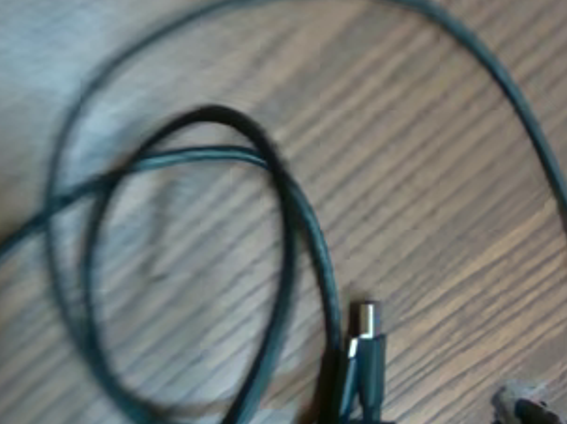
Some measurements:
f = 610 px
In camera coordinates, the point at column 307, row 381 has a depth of 9.1 inches.
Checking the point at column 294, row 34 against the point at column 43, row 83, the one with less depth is the point at column 43, row 83.
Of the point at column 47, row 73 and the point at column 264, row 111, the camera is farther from the point at column 264, row 111.
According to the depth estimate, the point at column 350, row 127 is 9.1 inches from the camera.
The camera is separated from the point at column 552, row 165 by 10.8 inches.
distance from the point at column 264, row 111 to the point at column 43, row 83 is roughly 3.0 inches
